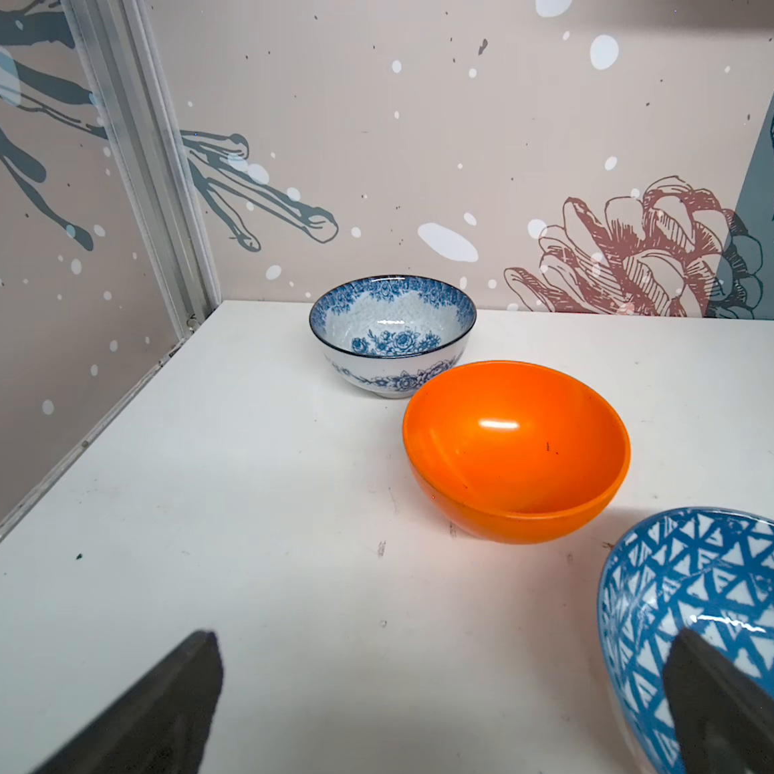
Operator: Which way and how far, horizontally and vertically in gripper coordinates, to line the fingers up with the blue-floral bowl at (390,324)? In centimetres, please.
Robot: 4 centimetres left and 3 centimetres down
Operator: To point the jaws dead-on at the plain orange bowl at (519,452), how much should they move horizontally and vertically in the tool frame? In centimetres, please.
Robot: 5 centimetres right and 6 centimetres down
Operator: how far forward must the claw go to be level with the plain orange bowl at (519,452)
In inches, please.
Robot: approximately 6 inches
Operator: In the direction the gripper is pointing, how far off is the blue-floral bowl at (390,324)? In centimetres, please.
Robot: approximately 30 centimetres
